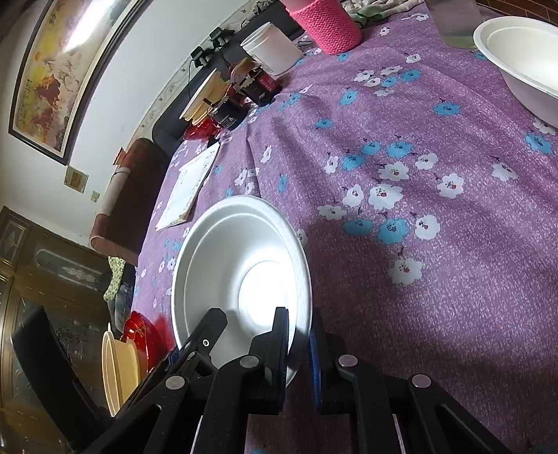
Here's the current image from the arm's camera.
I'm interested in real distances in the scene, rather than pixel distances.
Q: distance between the spot at pixel x=265, y=176 and the spot at pixel x=226, y=139? The segment joining the spot at pixel x=265, y=176 and the spot at pixel x=226, y=139 has a length of 21 centimetres.
For my depth test, please say which of the spot at pixel x=144, y=103 and the spot at pixel x=225, y=185 is the farther object. For the spot at pixel x=144, y=103 versus the spot at pixel x=225, y=185, the deeper object is the spot at pixel x=144, y=103.
Is the spot at pixel x=477, y=310 farther from the camera than the spot at pixel x=170, y=223? Yes or no? No
From where this photo was taken, how far away is the spot at pixel x=190, y=66? The distance from the camera to the spot at pixel x=190, y=66 is 133 centimetres.
